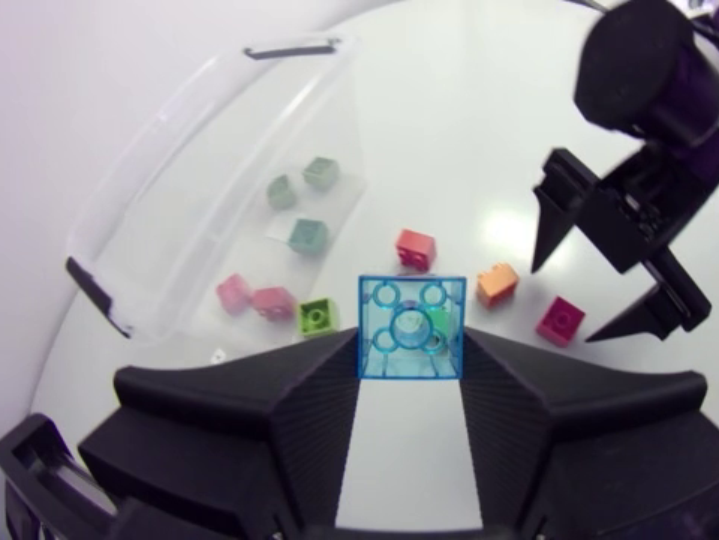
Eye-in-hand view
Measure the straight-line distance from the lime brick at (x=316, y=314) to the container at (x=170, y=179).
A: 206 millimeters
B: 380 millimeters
A
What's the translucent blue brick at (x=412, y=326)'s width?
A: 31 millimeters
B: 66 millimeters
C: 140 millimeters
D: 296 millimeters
A
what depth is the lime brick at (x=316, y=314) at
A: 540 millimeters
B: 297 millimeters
B
